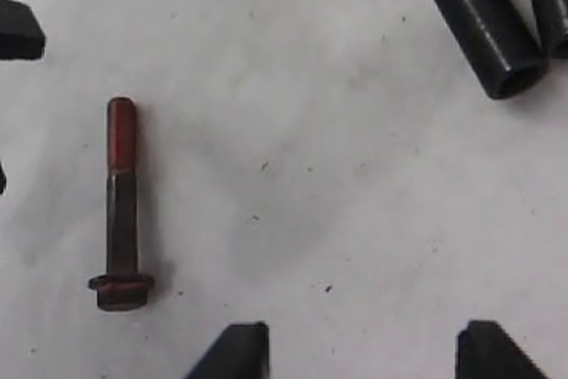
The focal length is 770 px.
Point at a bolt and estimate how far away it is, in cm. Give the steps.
Position in the image: (123, 289)
Endpoints: (121, 97), (121, 311)
Size in pixels = 311 - 97 = 214 px
Physical size ≈ 7.3 cm
Depth = focal length * physical size / size in pixels = 770 * 7.3 / 214 = 26.3 cm
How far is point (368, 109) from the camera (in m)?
0.230
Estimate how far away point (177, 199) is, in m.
0.259
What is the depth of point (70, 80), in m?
0.293
